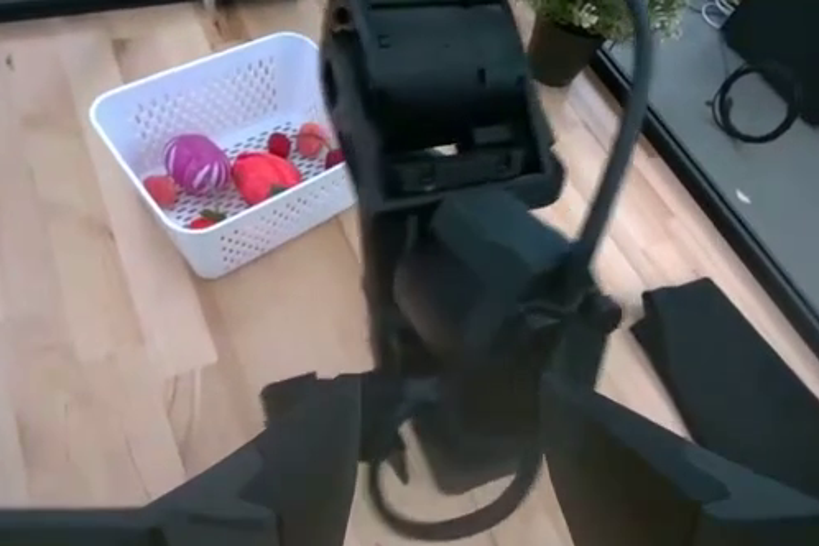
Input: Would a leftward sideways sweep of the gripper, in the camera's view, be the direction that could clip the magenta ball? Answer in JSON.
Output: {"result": "yes"}
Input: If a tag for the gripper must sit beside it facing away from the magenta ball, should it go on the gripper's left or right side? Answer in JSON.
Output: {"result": "right"}
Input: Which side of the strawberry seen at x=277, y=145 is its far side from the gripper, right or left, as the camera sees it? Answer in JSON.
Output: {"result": "left"}
